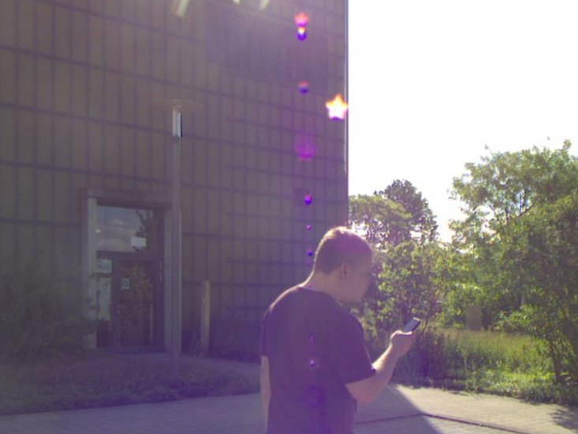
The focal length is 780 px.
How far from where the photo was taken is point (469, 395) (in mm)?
11155

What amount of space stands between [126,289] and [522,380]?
472 inches

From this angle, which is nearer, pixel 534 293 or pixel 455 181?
pixel 534 293

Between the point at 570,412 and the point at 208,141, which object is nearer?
the point at 570,412

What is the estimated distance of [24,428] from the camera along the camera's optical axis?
8.29m

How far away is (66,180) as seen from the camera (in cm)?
1782

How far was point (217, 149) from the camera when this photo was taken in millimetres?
20396

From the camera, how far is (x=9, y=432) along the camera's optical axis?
8.12 m

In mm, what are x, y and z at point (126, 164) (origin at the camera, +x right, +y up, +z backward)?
(-3796, 1155, -18762)

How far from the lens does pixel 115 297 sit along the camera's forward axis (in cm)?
1832

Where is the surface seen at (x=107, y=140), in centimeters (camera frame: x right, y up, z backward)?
(-416, 167, -1851)

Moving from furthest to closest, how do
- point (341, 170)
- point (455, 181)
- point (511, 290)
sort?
point (455, 181) > point (341, 170) > point (511, 290)

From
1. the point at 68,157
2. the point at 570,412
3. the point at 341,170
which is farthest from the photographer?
the point at 341,170

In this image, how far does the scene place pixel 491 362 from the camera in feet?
46.9

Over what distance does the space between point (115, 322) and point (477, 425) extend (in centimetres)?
1121

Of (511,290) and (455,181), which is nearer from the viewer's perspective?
(511,290)

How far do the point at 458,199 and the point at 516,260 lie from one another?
1876 cm

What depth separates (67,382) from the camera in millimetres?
11516

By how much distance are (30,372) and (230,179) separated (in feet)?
30.1

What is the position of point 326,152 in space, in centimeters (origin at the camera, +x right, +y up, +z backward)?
(111, 173, -2275)

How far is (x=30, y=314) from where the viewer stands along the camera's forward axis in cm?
1375

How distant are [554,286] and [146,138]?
35.6ft

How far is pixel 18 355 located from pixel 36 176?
483 cm
